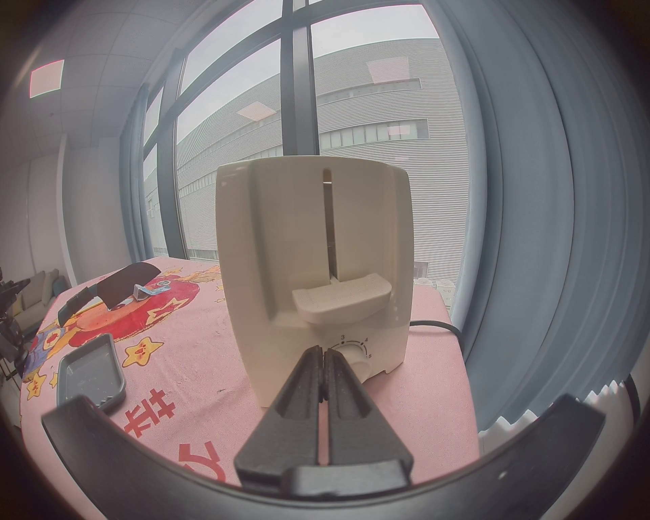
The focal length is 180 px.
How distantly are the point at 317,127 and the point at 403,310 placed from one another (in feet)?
2.412

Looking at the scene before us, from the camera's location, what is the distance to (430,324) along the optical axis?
0.568 ft

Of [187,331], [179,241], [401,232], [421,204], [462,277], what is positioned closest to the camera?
[401,232]

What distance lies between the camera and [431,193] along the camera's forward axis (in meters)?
0.469

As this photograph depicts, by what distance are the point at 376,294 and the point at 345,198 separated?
51mm

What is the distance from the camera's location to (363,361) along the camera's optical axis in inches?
3.69

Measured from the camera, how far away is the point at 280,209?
0.259ft

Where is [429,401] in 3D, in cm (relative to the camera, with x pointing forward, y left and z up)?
(9.6, -7.8, -10.6)

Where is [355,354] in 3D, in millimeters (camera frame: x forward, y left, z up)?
(96, -18, -57)

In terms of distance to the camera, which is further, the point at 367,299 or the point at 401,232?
the point at 401,232

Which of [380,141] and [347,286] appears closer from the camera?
[347,286]

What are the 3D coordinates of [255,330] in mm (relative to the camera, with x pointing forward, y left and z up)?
(86, 37, -38)

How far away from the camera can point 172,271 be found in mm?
465

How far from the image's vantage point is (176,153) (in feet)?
3.842

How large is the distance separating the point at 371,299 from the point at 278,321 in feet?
0.161

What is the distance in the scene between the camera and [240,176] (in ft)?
0.230

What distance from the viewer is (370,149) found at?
51.6cm

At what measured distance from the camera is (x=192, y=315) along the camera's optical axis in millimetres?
228

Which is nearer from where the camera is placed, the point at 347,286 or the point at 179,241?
the point at 347,286

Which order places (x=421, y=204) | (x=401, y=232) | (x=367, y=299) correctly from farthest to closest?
(x=421, y=204) → (x=401, y=232) → (x=367, y=299)

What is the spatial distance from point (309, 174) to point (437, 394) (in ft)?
0.572

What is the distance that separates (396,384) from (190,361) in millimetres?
202

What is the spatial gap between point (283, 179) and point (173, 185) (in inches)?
74.99
